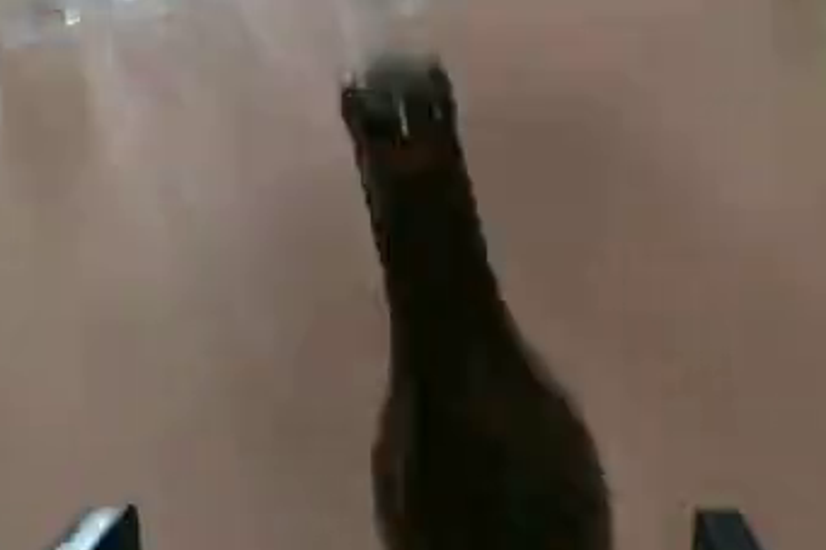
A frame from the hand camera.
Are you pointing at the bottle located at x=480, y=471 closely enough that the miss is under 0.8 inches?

No

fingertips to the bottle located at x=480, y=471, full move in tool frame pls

0.3 inches right / 1.8 inches down / 5.2 inches forward

